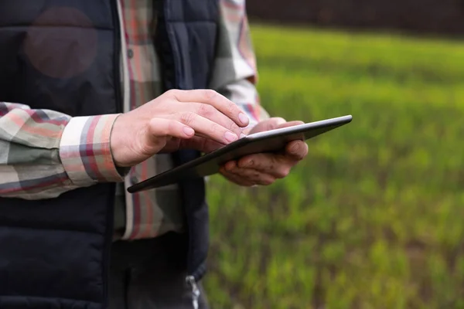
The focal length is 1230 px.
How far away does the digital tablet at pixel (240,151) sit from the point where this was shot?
128.0cm
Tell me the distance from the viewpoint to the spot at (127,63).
137.9cm
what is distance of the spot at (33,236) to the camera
132.5cm
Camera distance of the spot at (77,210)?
132.8cm
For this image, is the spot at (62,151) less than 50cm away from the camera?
nope
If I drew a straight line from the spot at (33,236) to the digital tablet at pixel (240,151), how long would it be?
24.6cm
